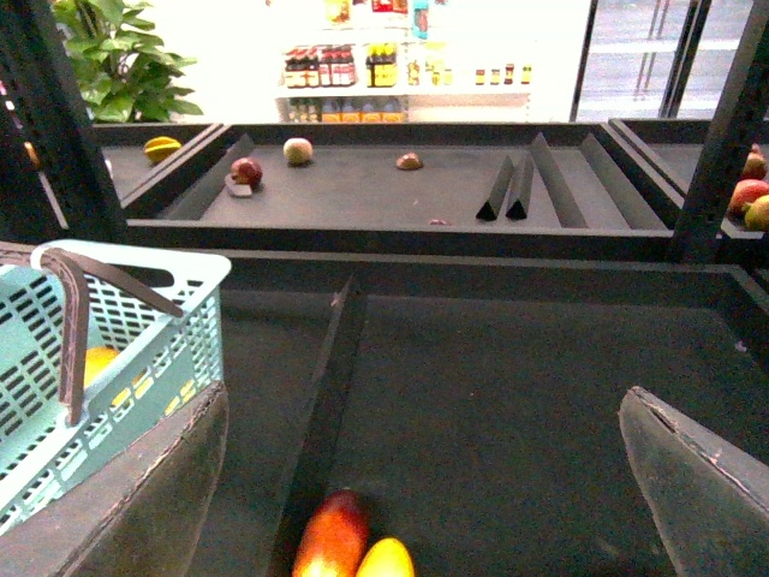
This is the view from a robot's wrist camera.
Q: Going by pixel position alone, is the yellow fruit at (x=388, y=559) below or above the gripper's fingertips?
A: below
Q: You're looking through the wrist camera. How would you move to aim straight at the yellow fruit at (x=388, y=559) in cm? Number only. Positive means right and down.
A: -0.5, +35.1
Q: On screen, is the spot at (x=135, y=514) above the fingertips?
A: no
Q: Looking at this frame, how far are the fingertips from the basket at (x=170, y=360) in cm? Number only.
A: 41.9
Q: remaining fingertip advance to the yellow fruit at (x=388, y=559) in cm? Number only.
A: 17.5
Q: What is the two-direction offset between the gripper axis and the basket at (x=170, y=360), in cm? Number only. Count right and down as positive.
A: -21.5, +21.4
